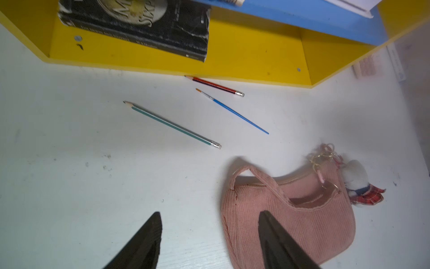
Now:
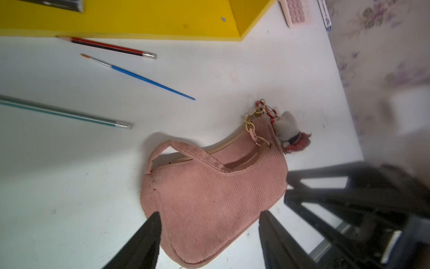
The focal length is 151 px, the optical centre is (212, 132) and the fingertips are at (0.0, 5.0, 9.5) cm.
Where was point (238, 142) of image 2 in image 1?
[304, 180]
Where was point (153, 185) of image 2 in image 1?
[236, 200]
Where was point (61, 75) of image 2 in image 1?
[182, 101]
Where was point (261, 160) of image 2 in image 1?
[327, 204]
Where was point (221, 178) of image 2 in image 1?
[286, 211]
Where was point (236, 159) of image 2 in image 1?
[300, 196]
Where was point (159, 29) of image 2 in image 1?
[249, 75]
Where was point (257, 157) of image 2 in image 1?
[322, 199]
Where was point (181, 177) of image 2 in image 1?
[255, 200]
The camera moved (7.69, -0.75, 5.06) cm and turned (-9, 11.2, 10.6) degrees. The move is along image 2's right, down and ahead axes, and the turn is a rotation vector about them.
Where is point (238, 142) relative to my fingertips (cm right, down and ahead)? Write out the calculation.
Same point in image 1: (304, 180)
Lens distortion: small
Without the rotation = (304, 180) rotated by (9, -11.2, -10.6) degrees = (270, 139)
Shift in x = 270 - 238 = 32 px
Pixels from centre = 270 - 212 = 58 px
Depth = (focal length * move right - pixels from centre * move ahead) / shift = (151 * 7.69 - 58 * 5.06) / 32 = (1161.19 - 293.48) / 32 = 867.71 / 32 = 27.1 cm
Right of the camera ~ 4.6 cm
Down from the camera ~ 1.6 cm
From the fingertips = (right, down, depth) - fingertips = (4.6, 1.6, 27.1) - (0.0, 5.0, 9.5) = (4.6, -3.4, 17.6) cm
If I closed now, would that point be between the fingertips? no
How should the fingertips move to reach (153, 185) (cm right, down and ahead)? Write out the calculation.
Same point in image 1: (236, 200)
Lens distortion: small
Without the rotation = (236, 200) rotated by (9, -11.2, -10.6) degrees = (215, 170)
Shift in x = 215 - 153 = 62 px
Pixels from centre = 215 - 212 = 3 px
Depth = (focal length * move right - pixels from centre * move ahead) / shift = (151 * 7.69 - 3 * 5.06) / 62 = (1161.19 - 15.18) / 62 = 1146.01 / 62 = 18.5 cm
Right of the camera ~ -7.1 cm
Down from the camera ~ 6.0 cm
From the fingertips = (right, down, depth) - fingertips = (-7.1, 6.0, 18.5) - (0.0, 5.0, 9.5) = (-7.1, 1.0, 9.0) cm
If I closed now, would that point be between the fingertips? no
